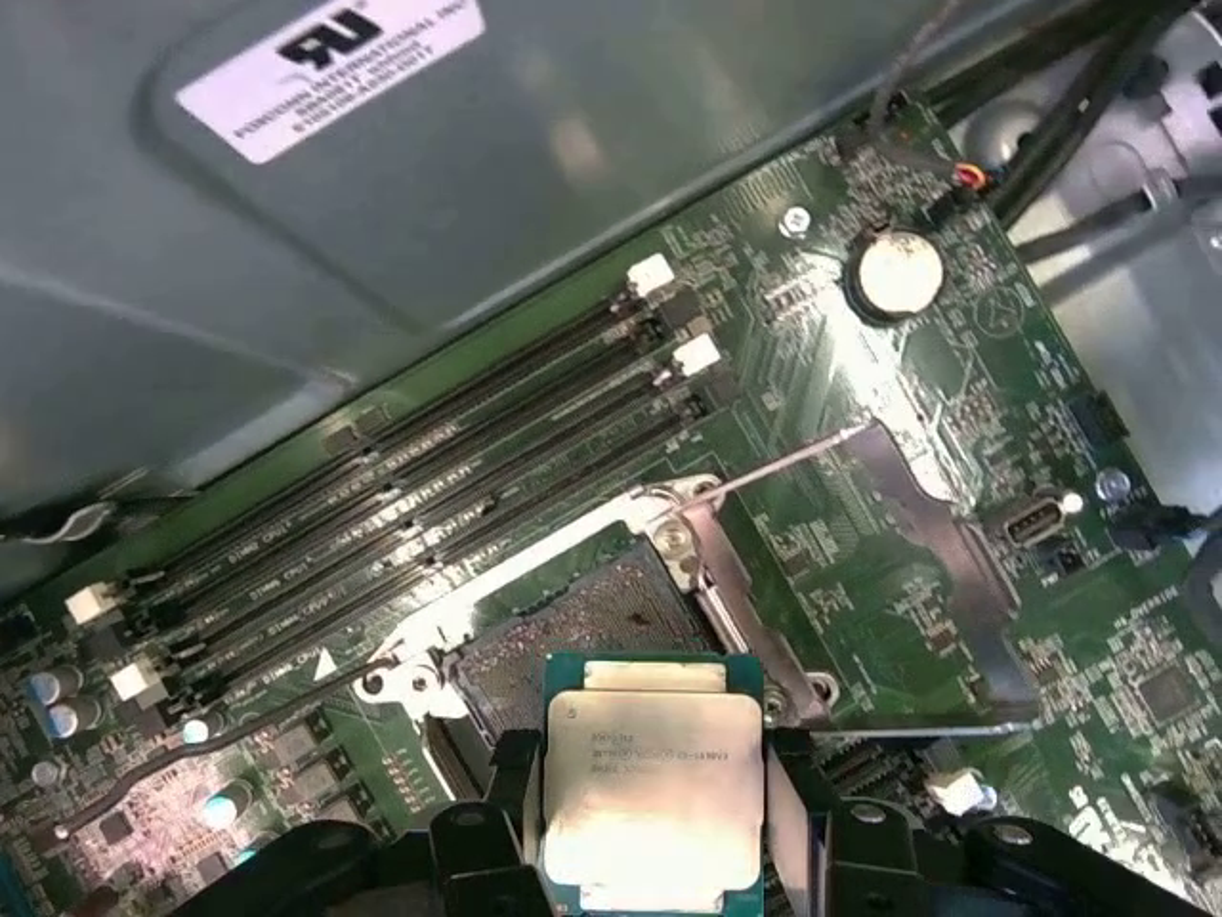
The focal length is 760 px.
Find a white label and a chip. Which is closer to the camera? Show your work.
White label: pixel (354, 48), depth ≈ 7.6 cm
Chip: pixel (1169, 692), depth ≈ 18.4 cm
Depths: 7.6 < 18.4
Answer: white label
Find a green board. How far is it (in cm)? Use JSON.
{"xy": [974, 383], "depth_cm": 18.5}
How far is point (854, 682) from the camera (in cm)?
18.5
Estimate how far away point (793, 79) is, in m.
0.15
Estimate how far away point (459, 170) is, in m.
0.11
